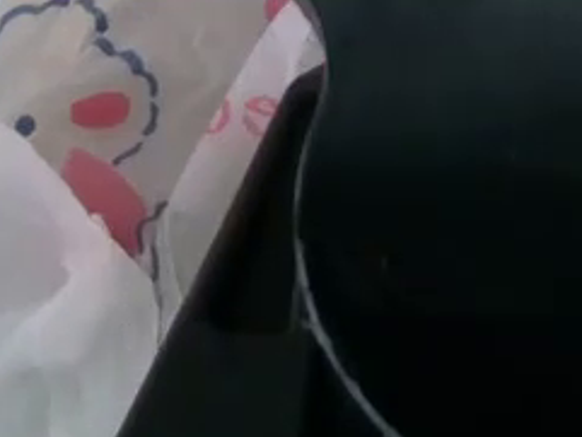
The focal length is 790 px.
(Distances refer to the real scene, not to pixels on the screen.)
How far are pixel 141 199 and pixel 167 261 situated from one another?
0.022 metres

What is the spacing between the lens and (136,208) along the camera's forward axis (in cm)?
21.8

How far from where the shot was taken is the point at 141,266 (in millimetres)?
210

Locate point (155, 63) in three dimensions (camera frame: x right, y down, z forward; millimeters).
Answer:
(-39, -46, 236)

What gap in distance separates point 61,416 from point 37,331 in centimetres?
2.1

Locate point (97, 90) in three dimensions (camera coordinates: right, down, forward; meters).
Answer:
(-0.055, -0.038, 0.238)

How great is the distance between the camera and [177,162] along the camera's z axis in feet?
0.737

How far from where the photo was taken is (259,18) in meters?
0.233

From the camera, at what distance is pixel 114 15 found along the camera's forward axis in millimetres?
242

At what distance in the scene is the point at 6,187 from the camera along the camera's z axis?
0.672 feet

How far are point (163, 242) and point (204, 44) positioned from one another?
62 mm

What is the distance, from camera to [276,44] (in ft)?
0.694

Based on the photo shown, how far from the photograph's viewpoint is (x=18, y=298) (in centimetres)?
20.8

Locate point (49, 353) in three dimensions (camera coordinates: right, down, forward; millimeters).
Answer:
(-57, 32, 207)

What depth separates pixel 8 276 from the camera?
0.208 m
